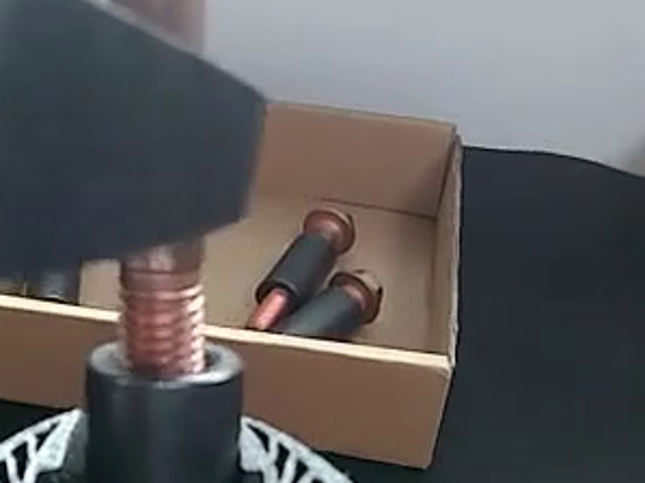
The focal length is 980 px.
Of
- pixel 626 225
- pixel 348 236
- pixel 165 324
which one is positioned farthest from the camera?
pixel 626 225

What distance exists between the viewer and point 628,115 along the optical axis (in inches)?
18.12

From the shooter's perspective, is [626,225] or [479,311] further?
[626,225]

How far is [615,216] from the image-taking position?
1.426 ft

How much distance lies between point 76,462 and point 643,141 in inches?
15.51

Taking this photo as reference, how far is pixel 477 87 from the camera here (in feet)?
1.524

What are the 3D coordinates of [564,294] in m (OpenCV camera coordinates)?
(0.089, 0.020, 0.382)

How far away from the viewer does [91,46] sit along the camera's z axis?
0.240 ft

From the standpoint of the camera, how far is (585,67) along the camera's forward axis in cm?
45.3

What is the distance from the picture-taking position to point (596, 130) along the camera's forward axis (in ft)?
1.529

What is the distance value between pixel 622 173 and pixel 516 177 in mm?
49

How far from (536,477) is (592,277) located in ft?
0.381

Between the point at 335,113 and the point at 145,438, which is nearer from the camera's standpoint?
the point at 145,438

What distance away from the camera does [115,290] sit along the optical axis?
0.347 meters

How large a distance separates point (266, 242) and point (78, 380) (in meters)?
0.122

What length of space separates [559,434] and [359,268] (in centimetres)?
10.0

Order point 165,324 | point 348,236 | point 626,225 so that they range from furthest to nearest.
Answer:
point 626,225
point 348,236
point 165,324

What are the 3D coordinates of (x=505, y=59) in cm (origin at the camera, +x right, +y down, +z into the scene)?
(8.0, -8.1, 45.6)

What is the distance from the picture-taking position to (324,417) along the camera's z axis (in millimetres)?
287

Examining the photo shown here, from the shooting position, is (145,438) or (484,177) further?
(484,177)

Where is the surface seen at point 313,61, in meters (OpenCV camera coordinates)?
(-0.004, -0.085, 0.472)

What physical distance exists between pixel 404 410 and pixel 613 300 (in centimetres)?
13.3

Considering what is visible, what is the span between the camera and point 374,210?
41.6cm
